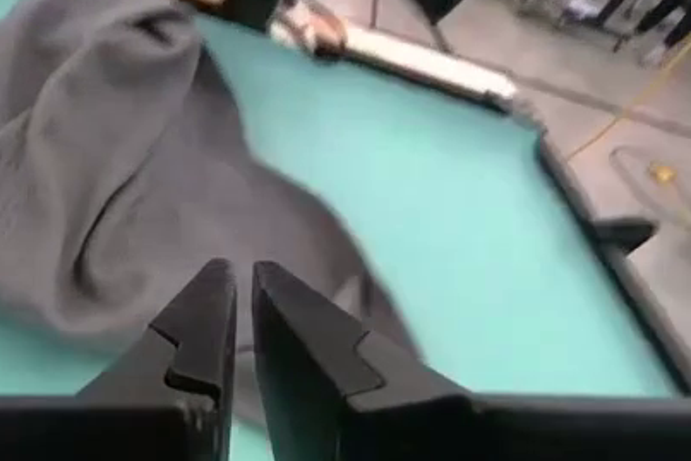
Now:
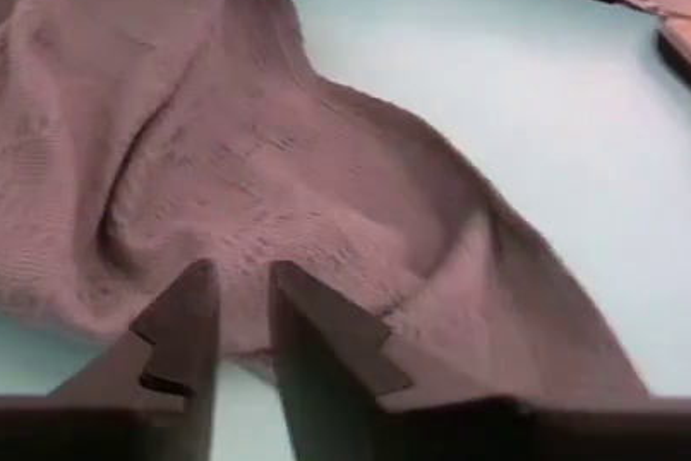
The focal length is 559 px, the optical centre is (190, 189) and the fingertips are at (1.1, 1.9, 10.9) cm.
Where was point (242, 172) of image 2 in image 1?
[184, 230]
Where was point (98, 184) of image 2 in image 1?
[78, 233]
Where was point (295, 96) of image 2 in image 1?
[230, 175]
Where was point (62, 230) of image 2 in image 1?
[51, 264]
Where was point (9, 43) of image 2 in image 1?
[27, 132]
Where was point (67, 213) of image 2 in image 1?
[56, 252]
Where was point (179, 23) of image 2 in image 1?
[146, 125]
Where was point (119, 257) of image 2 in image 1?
[88, 286]
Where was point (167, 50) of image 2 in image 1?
[136, 142]
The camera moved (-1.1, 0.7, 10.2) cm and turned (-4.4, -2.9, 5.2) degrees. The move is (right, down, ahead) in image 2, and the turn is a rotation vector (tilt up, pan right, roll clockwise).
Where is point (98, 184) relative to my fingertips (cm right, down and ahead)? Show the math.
Match in image 1: (78, 233)
Lens distortion: small
Without the rotation = (78, 233) rotated by (4.4, 2.9, -5.2) degrees = (110, 198)
Shift in y = 198 - 184 = 14 px
Pixels from centre = 198 - 189 = 9 px
Depth = (focal length * move down - pixels from centre * move ahead) / shift = (559 * 0.7 - 9 * 10.2) / 14 = (391.3 - 91.8) / 14 = 299.5 / 14 = 21.4 cm
Right of the camera = (x - centre x) * depth / focal length = (98 - 190) * 21.4 / 559 = -3.5 cm
Down from the camera = (y - centre y) * depth / focal length = (184 - 189) * 21.4 / 559 = -0.2 cm
From the fingertips = (right, down, depth) - fingertips = (-3.5, -0.2, 21.4) - (1.1, 1.9, 10.9) = (-4.6, -2.1, 10.5) cm
Between the fingers? no
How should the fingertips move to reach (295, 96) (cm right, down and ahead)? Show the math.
Match in image 1: (230, 175)
Lens distortion: small
Without the rotation = (230, 175) rotated by (4.4, 2.9, -5.2) degrees = (255, 127)
Shift in x = 255 - 295 = -40 px
Pixels from centre = 255 - 190 = 65 px
Depth = (focal length * move right - pixels from centre * move ahead) / shift = (559 * (-1.1) - 65 * 10.2) / (-40) = (-614.9 - 663) / (-40) = -1277.9 / (-40) = 31.9 cm
Right of the camera = (x - centre x) * depth / focal length = (295 - 190) * 31.9 / 559 = 6.0 cm
Down from the camera = (y - centre y) * depth / focal length = (96 - 189) * 31.9 / 559 = -5.3 cm
From the fingertips = (right, down, depth) - fingertips = (6.0, -5.3, 31.9) - (1.1, 1.9, 10.9) = (4.9, -7.2, 21.0) cm
Between the fingers? no
